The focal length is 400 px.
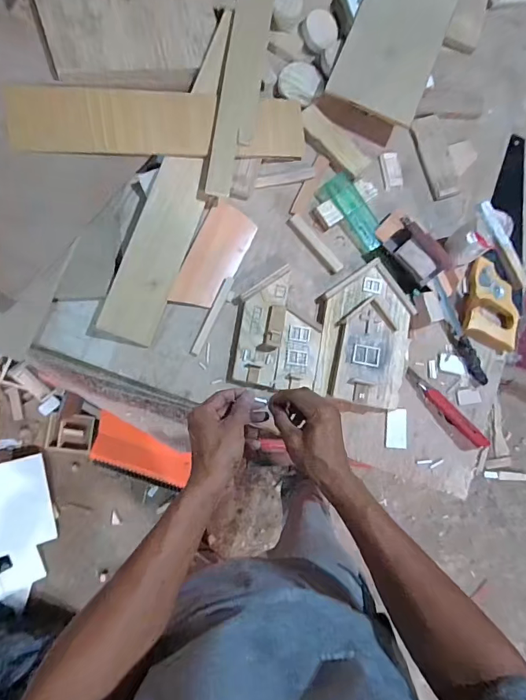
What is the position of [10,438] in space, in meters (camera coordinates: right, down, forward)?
(-0.794, 0.278, 1.259)

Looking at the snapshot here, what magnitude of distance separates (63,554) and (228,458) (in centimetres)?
111.4

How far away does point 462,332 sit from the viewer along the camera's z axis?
0.687 metres

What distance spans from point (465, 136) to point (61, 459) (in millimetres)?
1367

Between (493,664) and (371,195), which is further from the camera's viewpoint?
(371,195)

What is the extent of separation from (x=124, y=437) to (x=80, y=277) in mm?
782

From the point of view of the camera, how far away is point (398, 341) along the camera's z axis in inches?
26.01

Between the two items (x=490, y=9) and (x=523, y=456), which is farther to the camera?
(x=523, y=456)

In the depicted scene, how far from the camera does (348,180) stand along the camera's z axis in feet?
2.306

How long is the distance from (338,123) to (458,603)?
743 millimetres

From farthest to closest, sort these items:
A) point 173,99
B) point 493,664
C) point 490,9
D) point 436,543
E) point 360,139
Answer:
1. point 436,543
2. point 490,9
3. point 360,139
4. point 173,99
5. point 493,664

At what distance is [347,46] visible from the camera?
2.338 feet

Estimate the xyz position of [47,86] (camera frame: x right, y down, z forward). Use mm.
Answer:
(-313, -383, 582)

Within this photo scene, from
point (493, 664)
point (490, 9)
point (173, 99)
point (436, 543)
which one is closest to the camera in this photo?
point (493, 664)

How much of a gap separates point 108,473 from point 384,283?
1054 millimetres

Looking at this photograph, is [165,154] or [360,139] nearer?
[165,154]

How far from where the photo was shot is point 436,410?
2.195ft

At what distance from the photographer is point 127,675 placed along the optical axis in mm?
330

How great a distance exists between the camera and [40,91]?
58.0cm

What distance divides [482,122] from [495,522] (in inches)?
48.37

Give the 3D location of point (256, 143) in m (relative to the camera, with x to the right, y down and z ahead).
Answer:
(-0.012, -0.351, 0.680)

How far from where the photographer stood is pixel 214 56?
671 millimetres

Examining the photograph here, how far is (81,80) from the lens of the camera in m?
0.612
